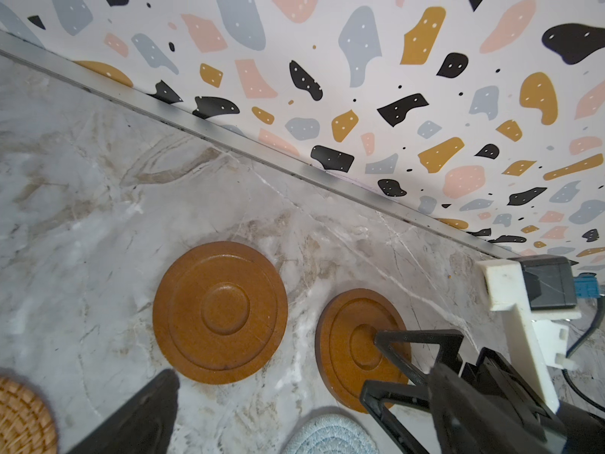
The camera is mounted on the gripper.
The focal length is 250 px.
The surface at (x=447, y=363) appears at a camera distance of 9.2 in.
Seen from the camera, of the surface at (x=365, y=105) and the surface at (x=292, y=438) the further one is the surface at (x=365, y=105).
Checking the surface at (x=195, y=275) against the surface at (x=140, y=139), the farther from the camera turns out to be the surface at (x=140, y=139).
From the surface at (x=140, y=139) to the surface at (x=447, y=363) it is 13.8 in.
